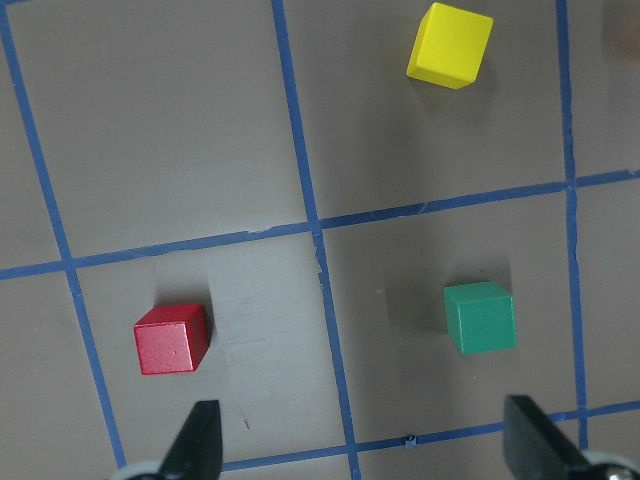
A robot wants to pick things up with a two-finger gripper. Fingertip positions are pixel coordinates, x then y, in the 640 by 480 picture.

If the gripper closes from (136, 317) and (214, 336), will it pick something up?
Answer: Yes

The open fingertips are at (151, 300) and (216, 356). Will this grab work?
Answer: Yes

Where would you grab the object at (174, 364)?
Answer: [[130, 320], [215, 359]]

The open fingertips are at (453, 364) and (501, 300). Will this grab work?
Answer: No

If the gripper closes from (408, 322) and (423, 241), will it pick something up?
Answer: No

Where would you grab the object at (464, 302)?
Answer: [[467, 271], [483, 354]]

